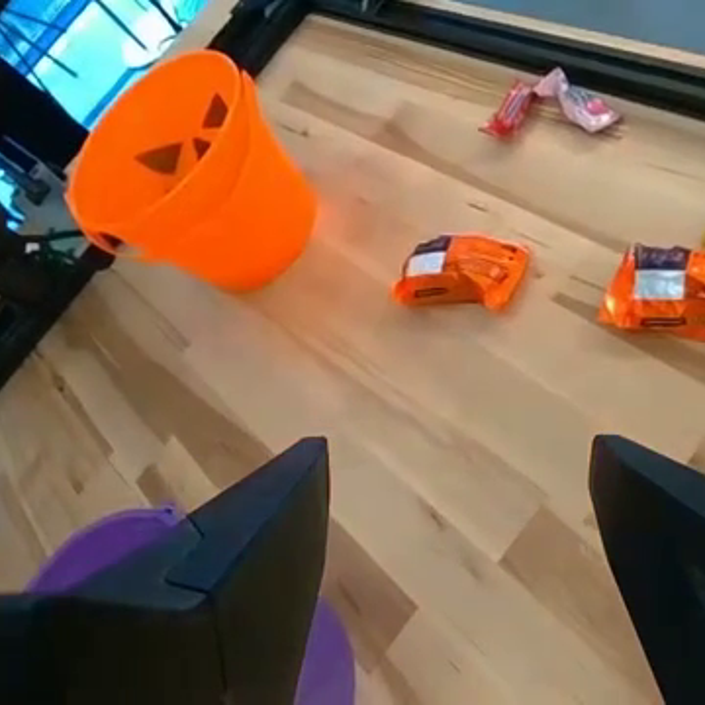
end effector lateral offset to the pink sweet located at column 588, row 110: Right: 10 centimetres.
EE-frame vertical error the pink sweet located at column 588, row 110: Up: 6 centimetres.
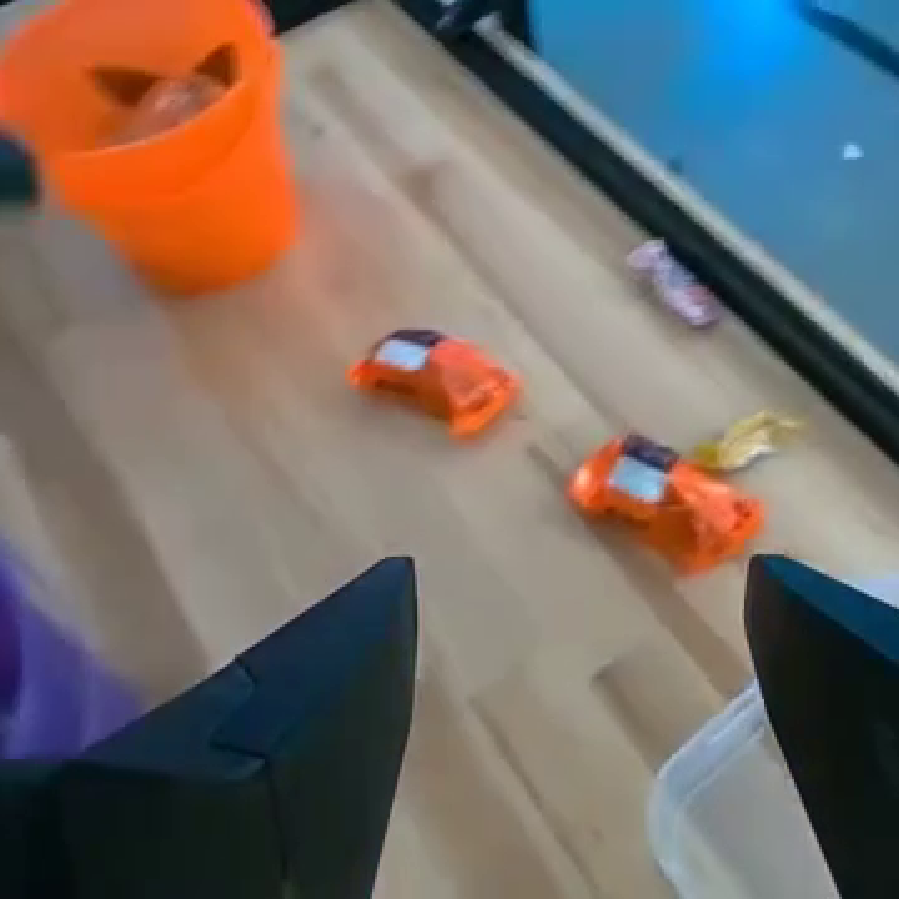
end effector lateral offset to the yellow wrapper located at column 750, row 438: Right: 10 centimetres.
